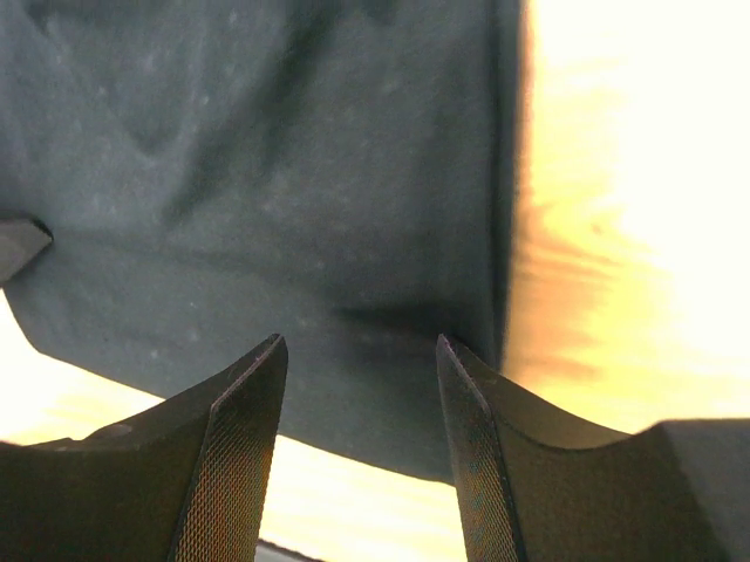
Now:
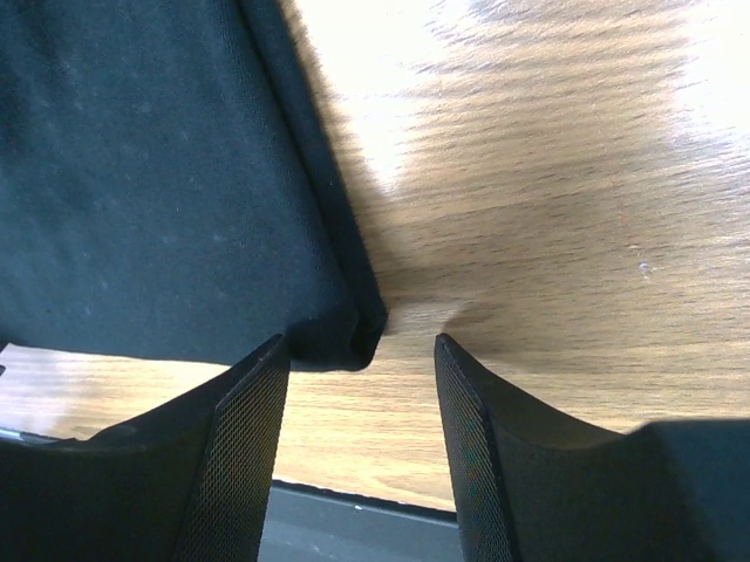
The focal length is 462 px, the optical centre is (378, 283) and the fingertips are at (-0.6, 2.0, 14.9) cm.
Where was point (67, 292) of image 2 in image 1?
[137, 330]
